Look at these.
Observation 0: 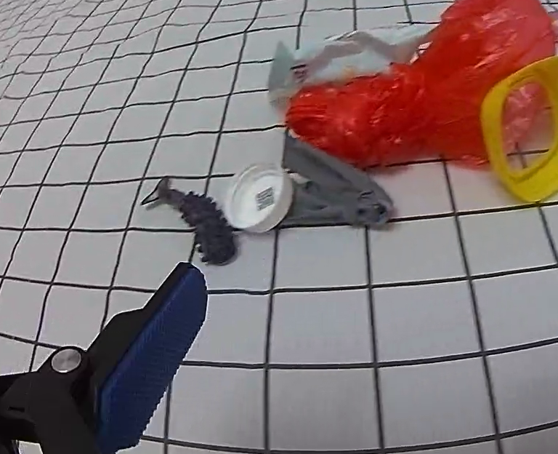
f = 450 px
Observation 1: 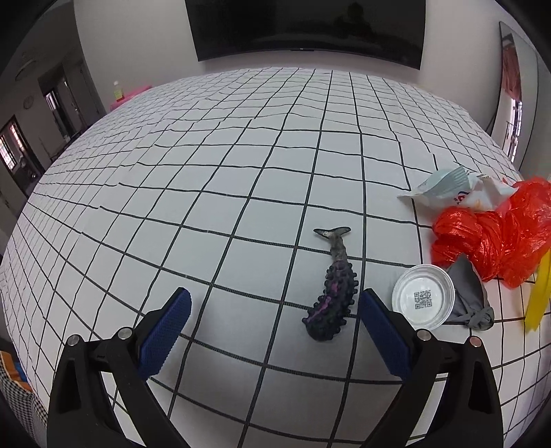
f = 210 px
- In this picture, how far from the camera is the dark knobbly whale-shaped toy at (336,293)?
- 110 mm.
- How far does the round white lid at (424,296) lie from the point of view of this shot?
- 101 mm.
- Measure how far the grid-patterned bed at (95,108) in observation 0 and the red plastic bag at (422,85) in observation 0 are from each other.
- 266 mm.
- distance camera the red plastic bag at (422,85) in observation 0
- 212 mm.
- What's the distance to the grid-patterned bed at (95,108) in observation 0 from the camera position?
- 343 mm.
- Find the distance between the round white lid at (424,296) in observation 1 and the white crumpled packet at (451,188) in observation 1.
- 72 mm.
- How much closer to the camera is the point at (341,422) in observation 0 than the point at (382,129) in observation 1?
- 53 mm.
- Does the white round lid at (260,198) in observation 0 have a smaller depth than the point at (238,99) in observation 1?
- Yes.
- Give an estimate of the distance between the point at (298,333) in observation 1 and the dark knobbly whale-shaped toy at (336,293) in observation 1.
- 31 mm.
